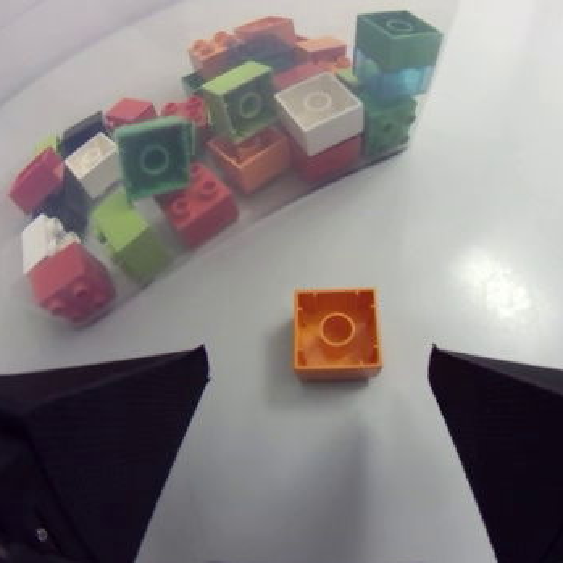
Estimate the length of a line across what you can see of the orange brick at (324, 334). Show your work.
Real span ≈ 3.2 cm
Edge pixels: (294, 334), (378, 334)
Apparent span = 378 - 294 = 84 px
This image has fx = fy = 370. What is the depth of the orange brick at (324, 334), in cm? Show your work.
Distance = focal length · real span / apparent span = 370 · 3.2 / 84 = 14.1 cm
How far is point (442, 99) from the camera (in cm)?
23.4
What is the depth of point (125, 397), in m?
0.06
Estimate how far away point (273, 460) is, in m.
0.13
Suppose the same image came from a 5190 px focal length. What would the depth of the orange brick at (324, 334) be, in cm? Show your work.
Distance = focal length · real span / apparent span = 5190 · 3.2 / 84 = 197.7 cm
